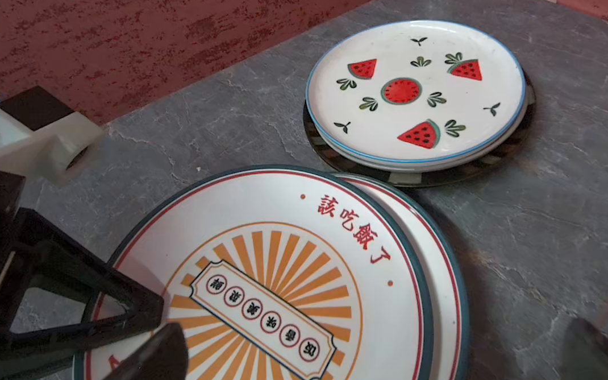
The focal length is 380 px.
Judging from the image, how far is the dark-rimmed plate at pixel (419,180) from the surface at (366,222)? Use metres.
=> I get 0.063 m.
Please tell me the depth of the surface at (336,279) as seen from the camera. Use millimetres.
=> 257 mm or so.
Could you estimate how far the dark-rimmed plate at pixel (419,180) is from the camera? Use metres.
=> Roughly 0.293 m from the viewpoint.
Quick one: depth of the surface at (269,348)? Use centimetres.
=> Maybe 24.4 cm.
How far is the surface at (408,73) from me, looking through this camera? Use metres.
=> Its depth is about 0.372 m.
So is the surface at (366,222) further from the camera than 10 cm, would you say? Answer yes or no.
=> yes
